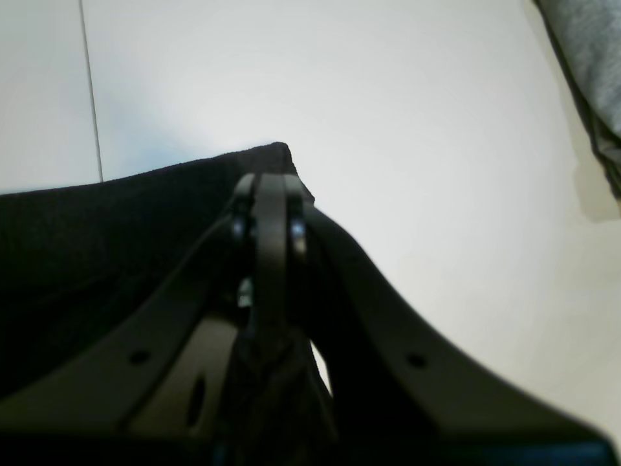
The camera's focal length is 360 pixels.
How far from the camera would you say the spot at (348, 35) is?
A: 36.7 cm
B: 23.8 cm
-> B
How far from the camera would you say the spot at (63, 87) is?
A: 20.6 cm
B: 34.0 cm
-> A
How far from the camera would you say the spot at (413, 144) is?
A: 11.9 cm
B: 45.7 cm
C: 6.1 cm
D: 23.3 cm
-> D
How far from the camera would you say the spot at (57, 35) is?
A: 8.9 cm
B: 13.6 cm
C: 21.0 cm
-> C
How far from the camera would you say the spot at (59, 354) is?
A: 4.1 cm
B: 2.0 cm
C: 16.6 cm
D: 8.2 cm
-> C
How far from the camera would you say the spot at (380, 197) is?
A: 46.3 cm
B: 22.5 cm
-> B
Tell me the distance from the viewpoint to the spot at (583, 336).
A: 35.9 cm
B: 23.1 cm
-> B
